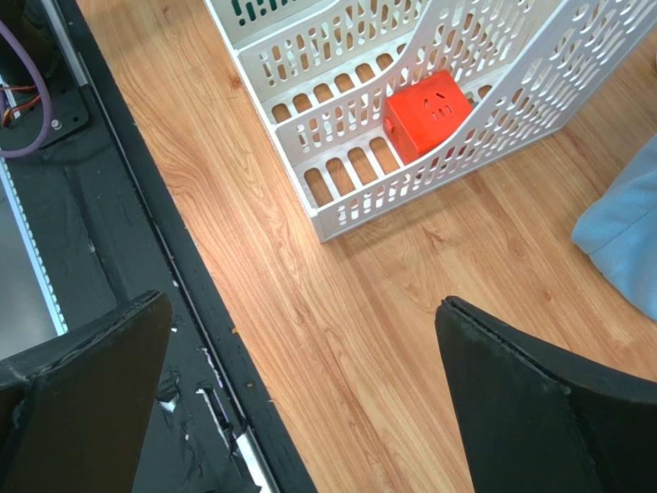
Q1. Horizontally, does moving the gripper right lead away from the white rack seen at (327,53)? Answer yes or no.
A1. no

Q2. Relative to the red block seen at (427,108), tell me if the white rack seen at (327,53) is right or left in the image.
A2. left

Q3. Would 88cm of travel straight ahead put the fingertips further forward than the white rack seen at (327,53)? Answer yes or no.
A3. yes

